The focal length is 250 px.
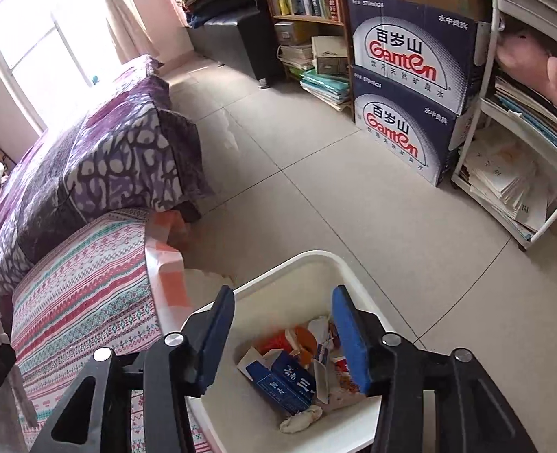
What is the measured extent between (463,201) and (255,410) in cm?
69.3

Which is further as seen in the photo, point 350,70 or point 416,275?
point 350,70

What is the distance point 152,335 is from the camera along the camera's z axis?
0.881 ft

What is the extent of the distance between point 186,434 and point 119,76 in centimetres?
145.3

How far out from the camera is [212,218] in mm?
707

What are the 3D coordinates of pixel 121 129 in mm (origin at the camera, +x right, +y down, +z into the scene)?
(-351, -217, 448)

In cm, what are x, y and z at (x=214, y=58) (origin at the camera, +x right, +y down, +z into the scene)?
(-45.8, -117.7, 143.5)

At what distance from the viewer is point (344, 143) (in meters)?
0.758

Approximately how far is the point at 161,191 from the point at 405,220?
57.0cm

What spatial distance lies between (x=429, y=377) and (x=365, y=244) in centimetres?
52.3

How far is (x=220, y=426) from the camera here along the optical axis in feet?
0.672

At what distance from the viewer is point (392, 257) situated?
0.527m

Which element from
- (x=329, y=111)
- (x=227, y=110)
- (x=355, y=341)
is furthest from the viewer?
(x=227, y=110)

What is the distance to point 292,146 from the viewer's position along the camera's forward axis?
80.1 cm

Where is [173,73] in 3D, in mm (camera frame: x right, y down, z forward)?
(-924, -1329, 1751)

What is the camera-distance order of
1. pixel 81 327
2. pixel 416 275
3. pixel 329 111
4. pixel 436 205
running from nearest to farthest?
pixel 81 327 < pixel 416 275 < pixel 436 205 < pixel 329 111

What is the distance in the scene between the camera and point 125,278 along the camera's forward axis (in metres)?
0.330

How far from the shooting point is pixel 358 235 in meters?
0.577

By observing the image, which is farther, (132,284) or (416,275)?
(416,275)

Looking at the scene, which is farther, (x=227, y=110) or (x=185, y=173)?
(x=227, y=110)

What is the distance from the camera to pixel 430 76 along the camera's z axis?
0.412 metres

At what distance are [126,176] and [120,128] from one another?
0.117 m

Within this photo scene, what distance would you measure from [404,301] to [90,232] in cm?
67.9
